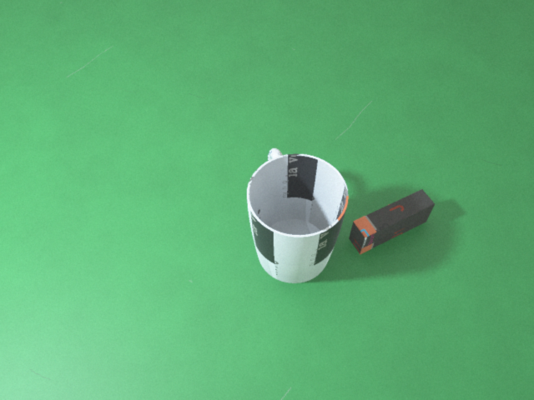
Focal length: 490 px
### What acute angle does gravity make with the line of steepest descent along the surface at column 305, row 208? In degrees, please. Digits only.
5

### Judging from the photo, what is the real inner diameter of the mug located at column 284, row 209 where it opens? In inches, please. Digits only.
3

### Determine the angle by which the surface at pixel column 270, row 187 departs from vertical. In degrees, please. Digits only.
3

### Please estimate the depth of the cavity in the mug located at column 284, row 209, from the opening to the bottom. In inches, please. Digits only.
4

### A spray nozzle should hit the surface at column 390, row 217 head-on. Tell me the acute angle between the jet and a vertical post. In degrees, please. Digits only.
0

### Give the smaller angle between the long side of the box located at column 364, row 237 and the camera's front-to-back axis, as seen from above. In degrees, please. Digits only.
64

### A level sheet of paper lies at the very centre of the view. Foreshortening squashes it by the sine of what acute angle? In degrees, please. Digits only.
56

